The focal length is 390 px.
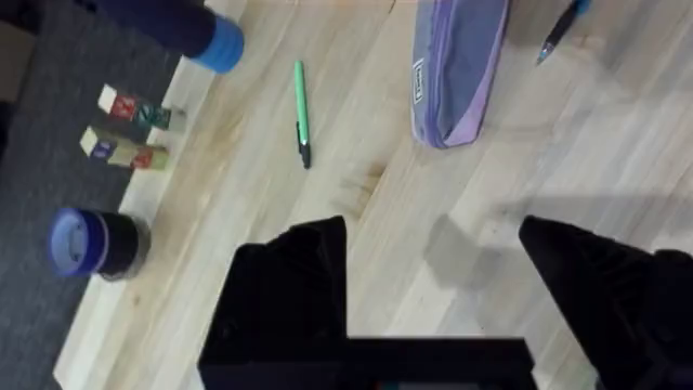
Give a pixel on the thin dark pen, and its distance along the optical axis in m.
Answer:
(558, 31), 0.387 m

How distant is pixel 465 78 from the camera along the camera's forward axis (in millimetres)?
373

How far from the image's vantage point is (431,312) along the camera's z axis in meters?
0.429

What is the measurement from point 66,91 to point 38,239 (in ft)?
2.941

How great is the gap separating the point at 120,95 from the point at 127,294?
330 mm

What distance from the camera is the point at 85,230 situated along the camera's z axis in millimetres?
560

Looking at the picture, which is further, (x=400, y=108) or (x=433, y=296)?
(x=400, y=108)

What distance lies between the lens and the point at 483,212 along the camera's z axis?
16.22 inches

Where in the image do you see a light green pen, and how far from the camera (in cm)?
[302, 114], 51.4 cm

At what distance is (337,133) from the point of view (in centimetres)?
49.7

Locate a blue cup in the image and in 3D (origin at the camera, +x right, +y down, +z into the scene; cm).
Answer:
[216, 41], at (-17.3, -21.3, 53.4)

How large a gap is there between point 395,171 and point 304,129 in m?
0.136

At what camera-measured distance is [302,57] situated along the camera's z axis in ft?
1.737

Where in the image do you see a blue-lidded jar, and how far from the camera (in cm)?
(93,241), 56.0 cm

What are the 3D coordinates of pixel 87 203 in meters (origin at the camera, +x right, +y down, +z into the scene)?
(-1.398, 0.023, 2.151)

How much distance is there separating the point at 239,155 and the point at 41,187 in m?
2.458

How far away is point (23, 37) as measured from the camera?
2.505 m

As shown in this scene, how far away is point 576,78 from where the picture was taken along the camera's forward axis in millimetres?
383

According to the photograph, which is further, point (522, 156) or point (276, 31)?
point (276, 31)

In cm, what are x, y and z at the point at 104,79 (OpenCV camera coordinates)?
(-131.9, -65.8, 217.5)

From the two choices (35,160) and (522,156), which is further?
(35,160)
